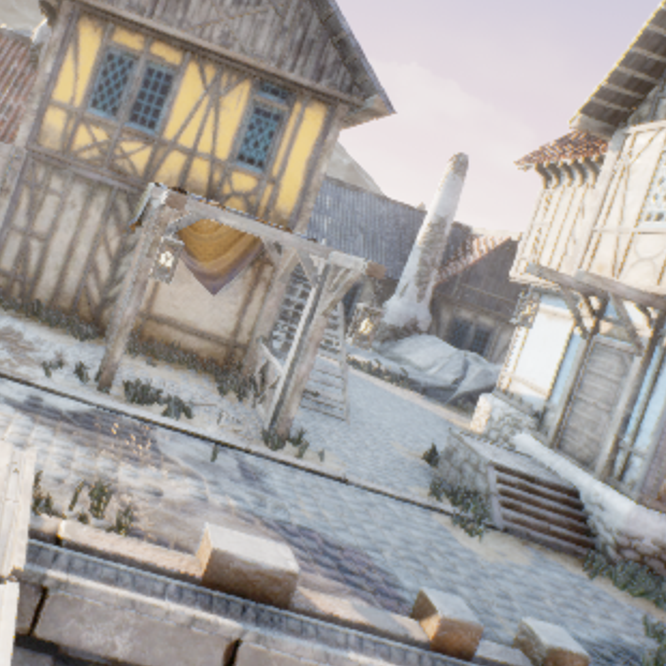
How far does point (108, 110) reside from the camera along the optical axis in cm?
1217

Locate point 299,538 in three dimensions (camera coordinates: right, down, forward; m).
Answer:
(-0.41, 2.08, 7.60)

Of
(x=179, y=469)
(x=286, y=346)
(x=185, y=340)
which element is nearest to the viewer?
(x=179, y=469)

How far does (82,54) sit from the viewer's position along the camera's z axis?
38.8ft

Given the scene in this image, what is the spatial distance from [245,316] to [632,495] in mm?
6900

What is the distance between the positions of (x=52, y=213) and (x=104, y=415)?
17.8 ft

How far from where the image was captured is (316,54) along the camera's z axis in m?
12.8

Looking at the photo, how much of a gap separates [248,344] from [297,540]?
6.79 metres

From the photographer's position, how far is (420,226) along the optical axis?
28.1 m

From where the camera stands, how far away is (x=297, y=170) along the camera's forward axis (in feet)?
44.2

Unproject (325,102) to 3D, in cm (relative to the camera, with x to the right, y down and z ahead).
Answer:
(-16, -459, 1332)

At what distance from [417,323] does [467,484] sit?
13.8m

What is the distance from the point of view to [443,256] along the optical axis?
27877 millimetres

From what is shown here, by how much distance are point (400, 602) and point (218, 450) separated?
9.02ft

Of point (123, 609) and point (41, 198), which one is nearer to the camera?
point (123, 609)

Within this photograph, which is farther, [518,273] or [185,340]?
[518,273]

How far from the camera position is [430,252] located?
83.5 ft

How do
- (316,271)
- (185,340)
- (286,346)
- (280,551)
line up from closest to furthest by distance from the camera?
1. (280,551)
2. (316,271)
3. (185,340)
4. (286,346)

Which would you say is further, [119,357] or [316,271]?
[316,271]

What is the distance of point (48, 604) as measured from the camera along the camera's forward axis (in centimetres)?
487

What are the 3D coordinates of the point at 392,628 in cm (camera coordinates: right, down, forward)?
(40, 233, 619)

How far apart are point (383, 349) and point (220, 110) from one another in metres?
13.8

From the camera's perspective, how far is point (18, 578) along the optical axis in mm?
4773
